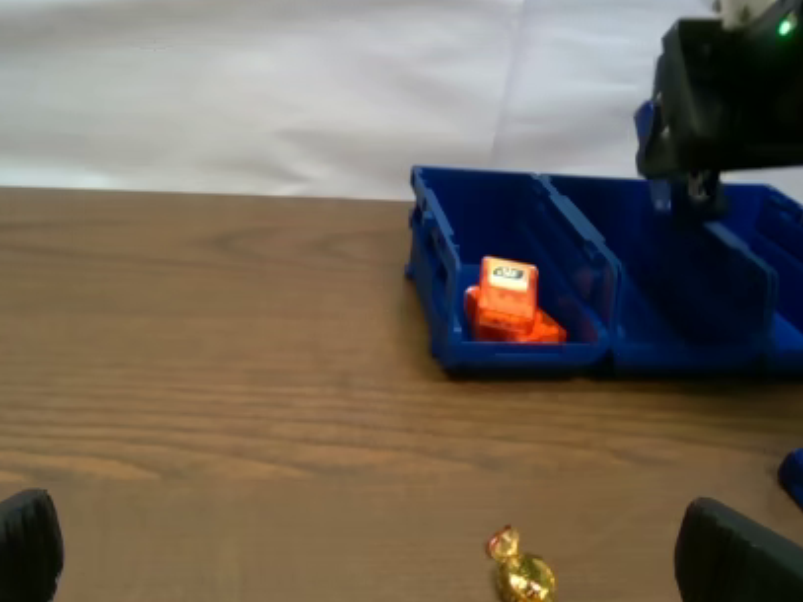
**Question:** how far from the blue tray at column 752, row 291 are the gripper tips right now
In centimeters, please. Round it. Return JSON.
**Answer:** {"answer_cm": 39}

